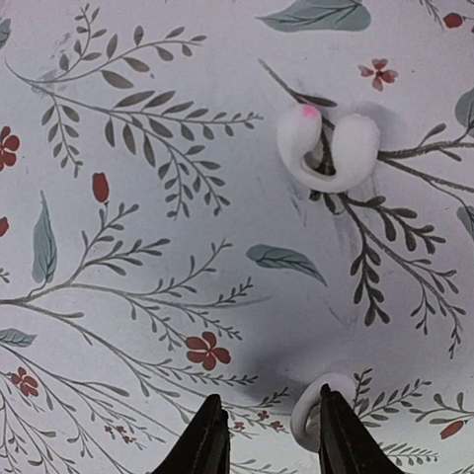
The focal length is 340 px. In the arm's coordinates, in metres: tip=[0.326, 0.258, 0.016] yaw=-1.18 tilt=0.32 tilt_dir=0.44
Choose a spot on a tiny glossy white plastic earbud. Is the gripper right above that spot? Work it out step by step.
Tiny glossy white plastic earbud: at (356, 132)
Going straight down, the gripper lands at: (273, 388)
Offset right in the image ≈ 0.023 m
Offset up in the image ≈ 0.078 m
Image right, in the arm's axes = (cos(yaw), sin(yaw)) = (cos(-1.18), sin(-1.18)) = (0.381, -0.925)
Image up, in the arm's axes = (-sin(yaw), cos(yaw)) = (0.925, 0.381)
Move = offset right × image right + offset up × image up = 0.023 × (0.381, -0.925) + 0.078 × (0.925, 0.381) = (0.081, 0.008) m
Goal = tip + move = (0.326, 0.258) + (0.081, 0.008) = (0.407, 0.266) m
Distance to move = √(0.081² + 0.008²) = 0.081 m
Lined up (within 0.02 m)? 0.081 ≥ 0.02, so no
